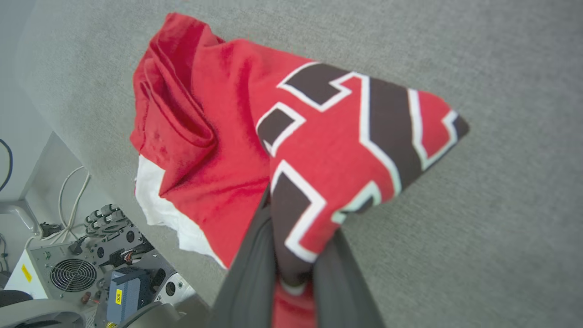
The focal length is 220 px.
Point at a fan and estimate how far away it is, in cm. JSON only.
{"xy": [72, 273], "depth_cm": 61.2}
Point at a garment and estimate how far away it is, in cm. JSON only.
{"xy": [219, 136], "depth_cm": 13.0}
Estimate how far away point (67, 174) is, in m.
0.846
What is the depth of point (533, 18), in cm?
13.3
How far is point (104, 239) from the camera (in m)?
0.495
